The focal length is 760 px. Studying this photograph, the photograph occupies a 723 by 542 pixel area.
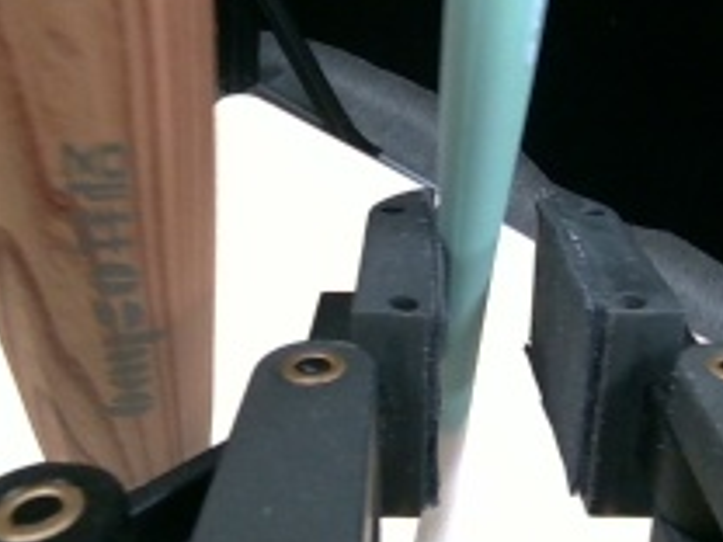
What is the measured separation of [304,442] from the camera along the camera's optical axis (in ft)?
0.22

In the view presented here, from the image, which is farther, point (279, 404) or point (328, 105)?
point (328, 105)

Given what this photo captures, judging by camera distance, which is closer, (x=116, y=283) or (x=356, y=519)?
(x=356, y=519)

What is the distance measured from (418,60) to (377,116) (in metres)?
0.18

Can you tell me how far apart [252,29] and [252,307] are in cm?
124.2

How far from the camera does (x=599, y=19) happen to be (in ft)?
3.77

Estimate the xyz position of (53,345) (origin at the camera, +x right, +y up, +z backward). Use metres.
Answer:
(-0.033, -0.008, -0.084)

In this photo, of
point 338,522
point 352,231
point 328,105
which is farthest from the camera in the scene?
point 328,105

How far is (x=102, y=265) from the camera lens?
7.7 centimetres

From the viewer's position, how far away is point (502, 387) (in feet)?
1.66

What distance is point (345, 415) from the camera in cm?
6.9

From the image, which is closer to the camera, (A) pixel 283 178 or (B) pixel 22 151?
(B) pixel 22 151

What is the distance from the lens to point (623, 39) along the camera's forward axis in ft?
3.77

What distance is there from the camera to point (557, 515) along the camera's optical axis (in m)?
0.45

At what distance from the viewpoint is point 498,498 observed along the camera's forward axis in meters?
0.45

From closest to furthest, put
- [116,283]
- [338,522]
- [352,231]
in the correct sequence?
1. [338,522]
2. [116,283]
3. [352,231]

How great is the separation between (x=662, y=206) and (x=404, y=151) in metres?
0.57

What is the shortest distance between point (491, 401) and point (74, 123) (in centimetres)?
45.4

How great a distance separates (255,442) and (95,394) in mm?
31

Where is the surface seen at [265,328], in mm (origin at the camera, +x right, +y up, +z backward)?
(-62, -38, -516)

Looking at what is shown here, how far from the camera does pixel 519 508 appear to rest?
1.470 ft

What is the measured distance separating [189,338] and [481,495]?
0.39 metres

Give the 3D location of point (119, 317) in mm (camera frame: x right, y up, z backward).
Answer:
(-25, -5, -82)
